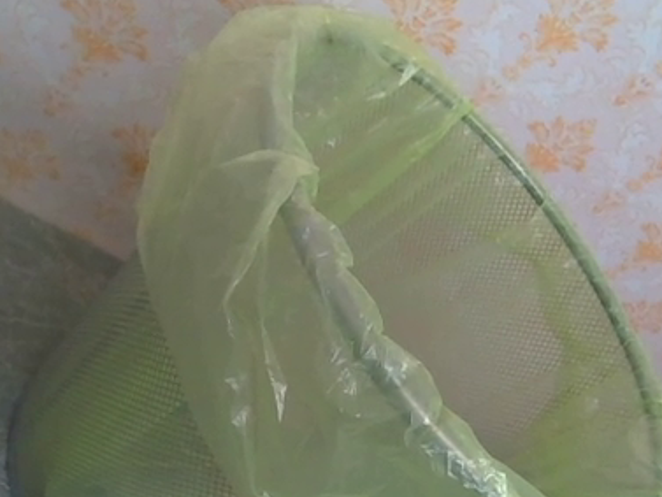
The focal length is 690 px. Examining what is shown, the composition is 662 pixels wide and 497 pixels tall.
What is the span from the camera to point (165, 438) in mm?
297

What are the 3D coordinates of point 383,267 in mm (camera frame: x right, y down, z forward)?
(33, 13, 455)

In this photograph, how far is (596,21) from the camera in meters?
0.44

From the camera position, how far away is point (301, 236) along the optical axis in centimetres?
21.2

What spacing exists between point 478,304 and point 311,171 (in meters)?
0.24

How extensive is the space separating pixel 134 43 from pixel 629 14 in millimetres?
298

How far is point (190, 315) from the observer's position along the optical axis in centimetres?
24.1

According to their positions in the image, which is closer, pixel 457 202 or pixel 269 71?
pixel 269 71

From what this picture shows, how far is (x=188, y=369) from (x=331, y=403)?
2.73 inches

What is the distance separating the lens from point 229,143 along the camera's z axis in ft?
0.74

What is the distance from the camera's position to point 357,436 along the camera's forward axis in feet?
0.70

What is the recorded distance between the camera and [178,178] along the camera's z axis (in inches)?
10.05

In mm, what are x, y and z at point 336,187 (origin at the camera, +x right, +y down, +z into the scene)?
(2, -36, 417)

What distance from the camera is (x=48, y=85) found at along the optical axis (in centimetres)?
44.2

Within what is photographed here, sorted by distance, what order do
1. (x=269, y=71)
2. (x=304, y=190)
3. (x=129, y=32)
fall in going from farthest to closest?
(x=129, y=32) → (x=269, y=71) → (x=304, y=190)

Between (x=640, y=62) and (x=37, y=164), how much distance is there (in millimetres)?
408

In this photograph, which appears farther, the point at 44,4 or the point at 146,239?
the point at 44,4

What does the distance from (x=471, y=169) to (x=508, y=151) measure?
0.02 m

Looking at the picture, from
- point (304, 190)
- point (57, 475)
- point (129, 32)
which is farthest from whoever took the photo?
point (129, 32)

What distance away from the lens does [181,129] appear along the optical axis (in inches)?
10.44

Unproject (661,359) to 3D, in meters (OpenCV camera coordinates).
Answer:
(0.309, 0.105, 0.679)

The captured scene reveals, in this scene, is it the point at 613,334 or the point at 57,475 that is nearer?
the point at 57,475

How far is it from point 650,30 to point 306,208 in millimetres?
324
